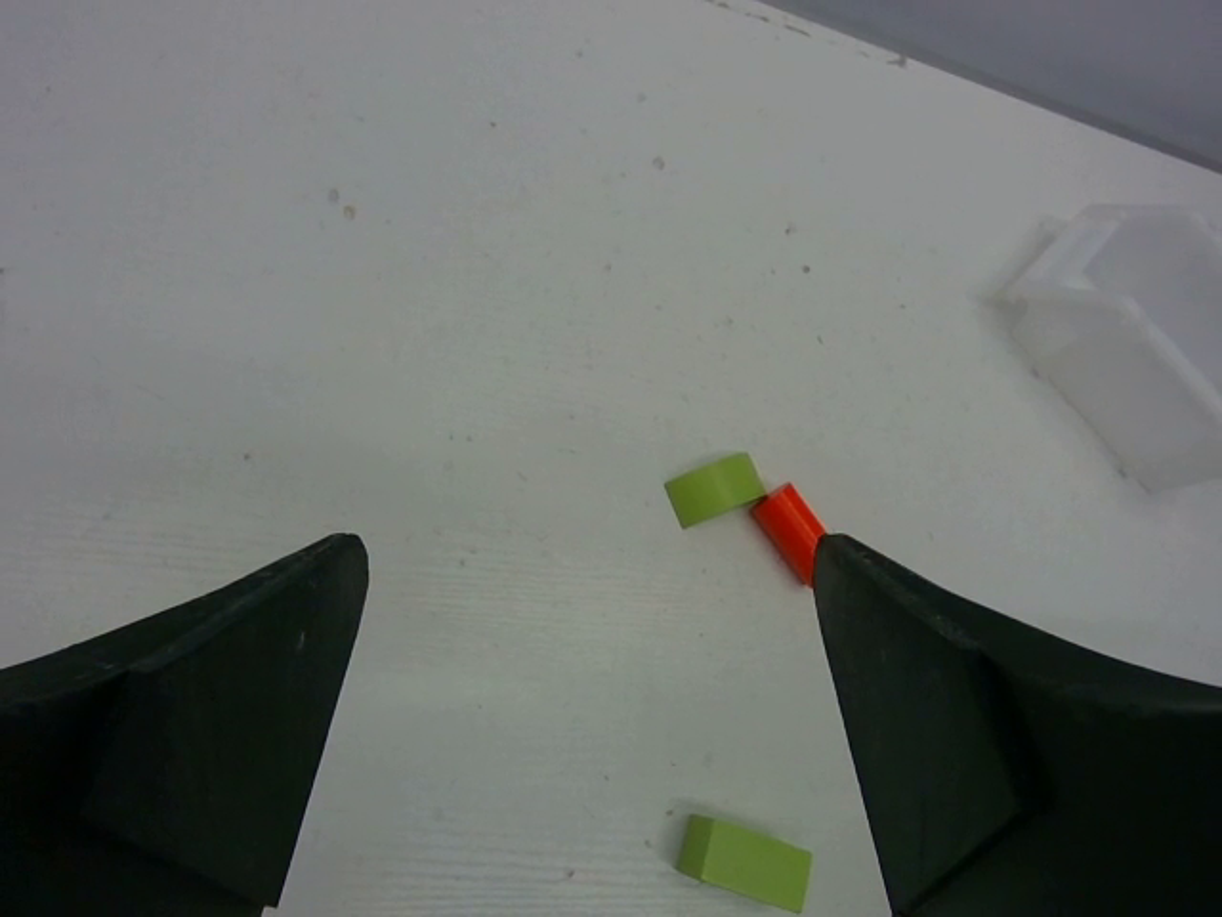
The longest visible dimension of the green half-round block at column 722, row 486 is 4.8 cm.
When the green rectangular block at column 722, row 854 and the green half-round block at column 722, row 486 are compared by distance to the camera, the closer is the green rectangular block.
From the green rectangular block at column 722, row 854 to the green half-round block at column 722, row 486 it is 16.5 cm.
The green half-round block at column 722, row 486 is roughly 2.5 cm across.
